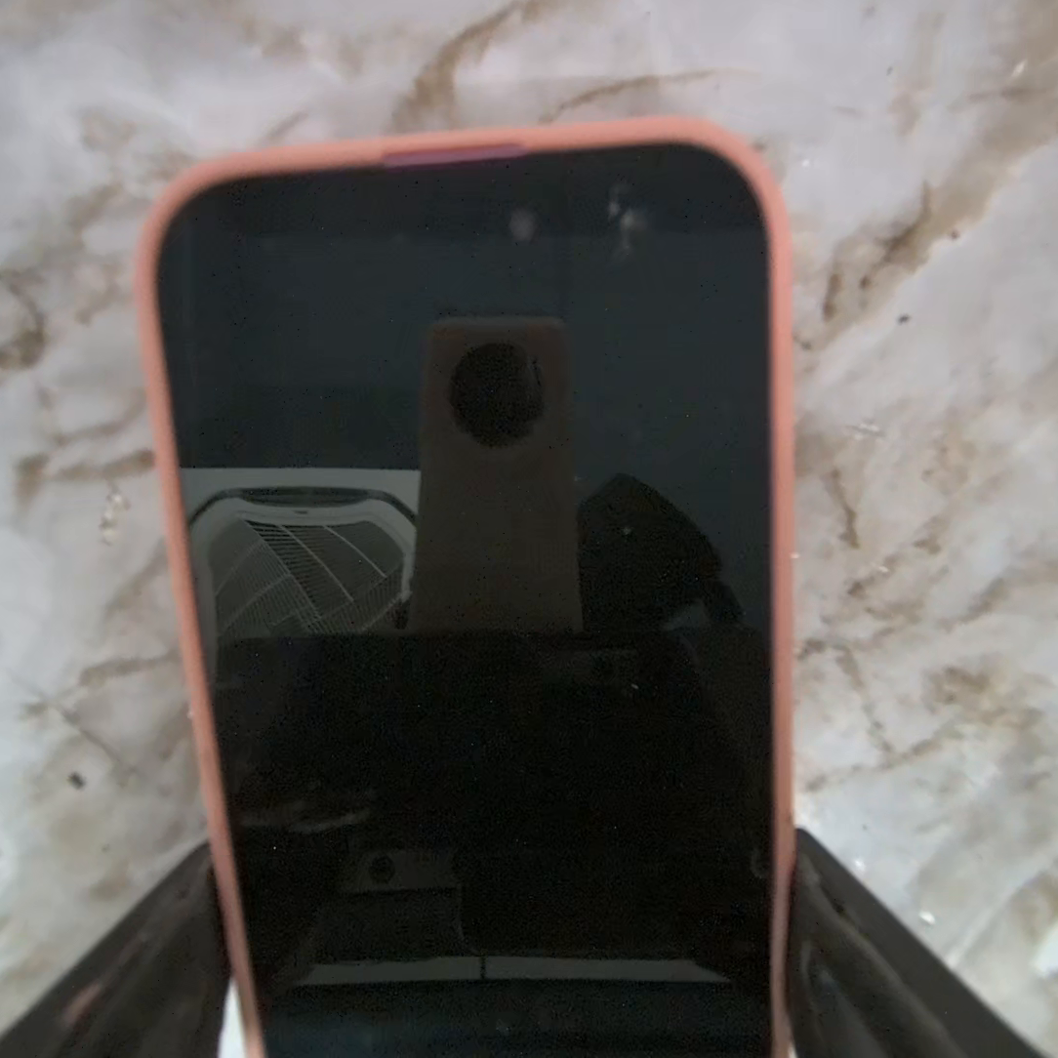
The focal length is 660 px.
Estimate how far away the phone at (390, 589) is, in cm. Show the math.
Real size ≈ 7.7 cm
Edge pixels: (175, 592), (788, 585)
Size in the image = √((788 - 175)² + (592 - 585)²) = 613 px
Distance from the camera = focal length · real size / size in the image = 660 · 7.7 / 613 = 8.3 cm
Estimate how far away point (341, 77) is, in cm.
8.2
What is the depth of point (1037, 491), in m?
0.090
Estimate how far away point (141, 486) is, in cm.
8.9
